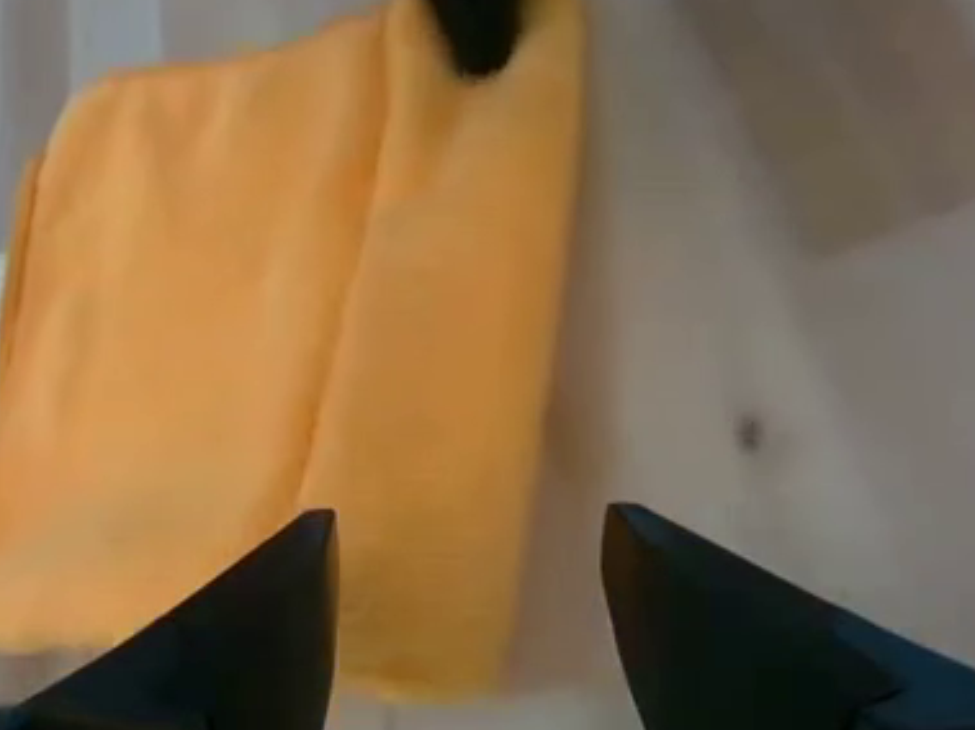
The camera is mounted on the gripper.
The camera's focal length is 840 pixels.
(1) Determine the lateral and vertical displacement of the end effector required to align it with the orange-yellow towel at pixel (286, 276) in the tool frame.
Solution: 0.034 m to the left and 0.016 m up to line up with the orange-yellow towel.
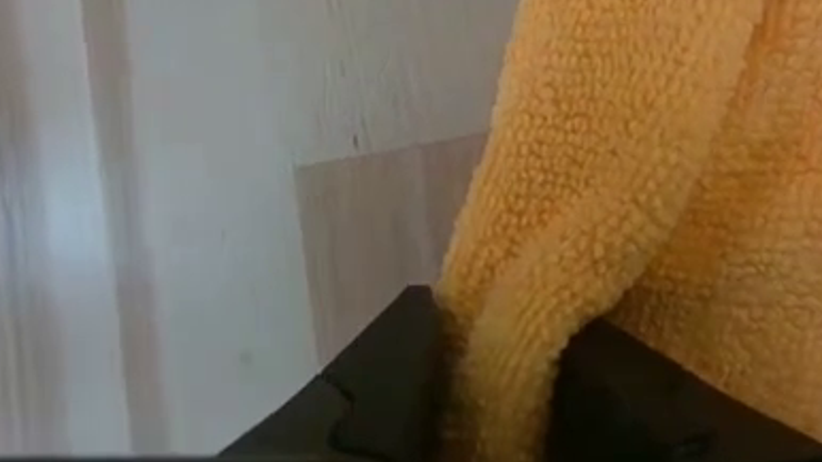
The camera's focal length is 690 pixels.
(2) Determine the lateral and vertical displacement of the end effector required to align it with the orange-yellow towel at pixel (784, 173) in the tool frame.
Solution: 0.041 m to the right and 0.025 m up to line up with the orange-yellow towel.
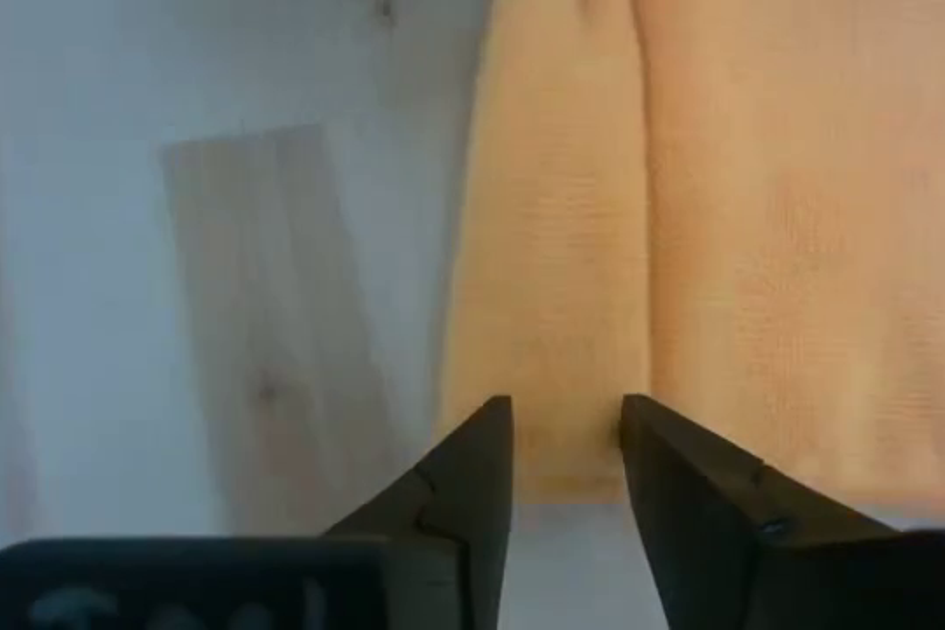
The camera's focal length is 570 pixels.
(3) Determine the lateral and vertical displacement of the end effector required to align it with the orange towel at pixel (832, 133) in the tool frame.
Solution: 0.067 m to the right and 0.050 m up to line up with the orange towel at pixel (832, 133).
